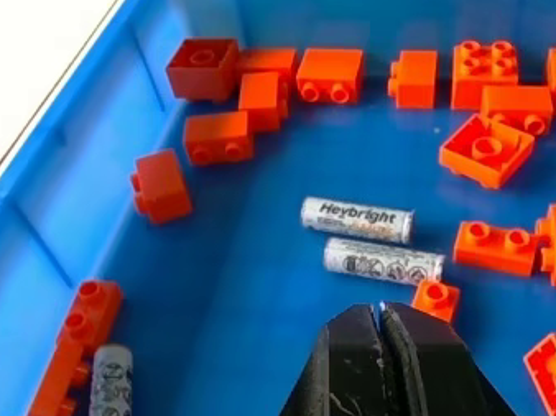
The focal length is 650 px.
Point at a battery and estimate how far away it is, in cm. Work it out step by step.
Location: (334, 216)
Opposite edges: (301, 211), (411, 228)
Size in the image = √((411 − 301)² + (228 − 211)²) = 111 px
Real size ≈ 4.5 cm
Distance from the camera = focal length × real size / size in the image = 650 × 4.5 / 111 = 26.4 cm
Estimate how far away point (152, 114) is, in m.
0.32
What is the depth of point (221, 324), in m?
0.25
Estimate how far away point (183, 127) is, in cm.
32.6
